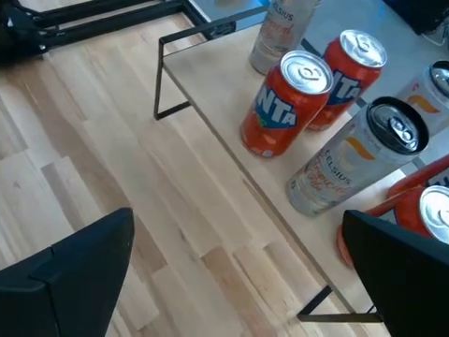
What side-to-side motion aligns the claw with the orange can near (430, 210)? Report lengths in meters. right 0.167 m
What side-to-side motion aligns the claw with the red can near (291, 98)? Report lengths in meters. right 0.059 m
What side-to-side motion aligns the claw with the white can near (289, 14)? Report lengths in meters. right 0.073 m
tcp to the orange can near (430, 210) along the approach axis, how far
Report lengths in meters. 0.126 m
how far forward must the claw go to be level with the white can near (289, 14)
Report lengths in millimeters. 298 mm
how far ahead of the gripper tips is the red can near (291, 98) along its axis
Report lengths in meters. 0.196 m
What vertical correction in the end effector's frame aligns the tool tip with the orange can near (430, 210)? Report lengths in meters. down 0.065 m
